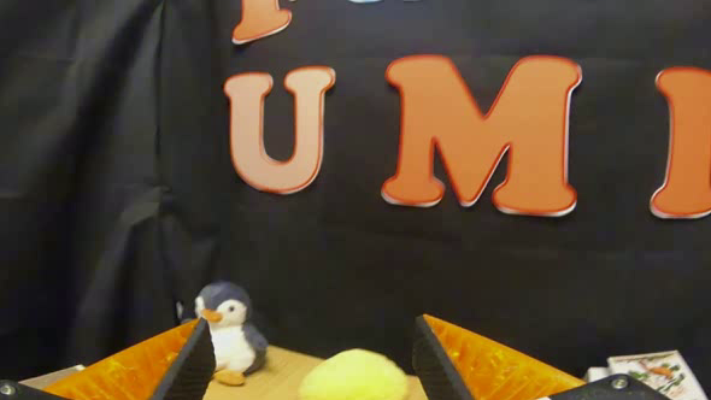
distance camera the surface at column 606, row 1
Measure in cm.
It's 53.0 cm away.

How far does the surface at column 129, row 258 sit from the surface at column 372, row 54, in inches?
~35.2 in

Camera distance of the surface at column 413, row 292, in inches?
Roughly 30.5 in.

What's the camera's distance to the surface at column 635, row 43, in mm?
It's 523 mm away.

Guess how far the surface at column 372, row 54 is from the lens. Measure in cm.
76.7 cm, roughly.

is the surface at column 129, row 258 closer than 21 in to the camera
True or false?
False.

